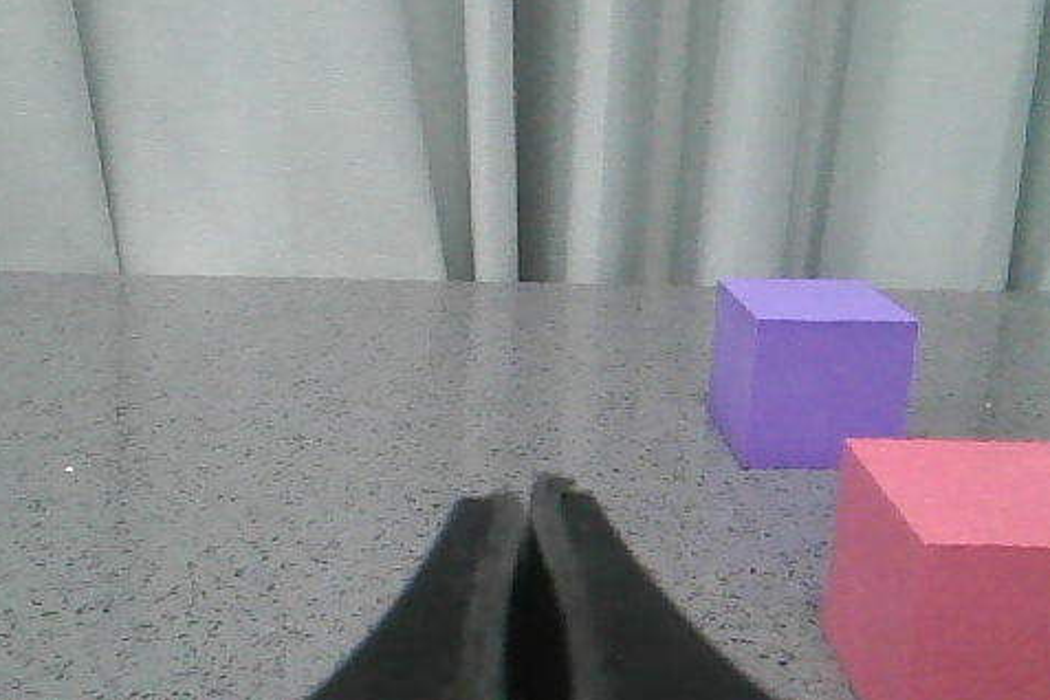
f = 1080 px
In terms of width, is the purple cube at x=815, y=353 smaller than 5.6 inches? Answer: Yes.
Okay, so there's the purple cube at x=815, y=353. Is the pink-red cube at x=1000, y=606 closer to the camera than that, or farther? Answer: closer
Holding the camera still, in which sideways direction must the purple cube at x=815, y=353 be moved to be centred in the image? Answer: left
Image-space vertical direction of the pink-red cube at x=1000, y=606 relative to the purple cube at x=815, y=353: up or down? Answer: down
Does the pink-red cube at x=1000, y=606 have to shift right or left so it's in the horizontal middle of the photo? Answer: left
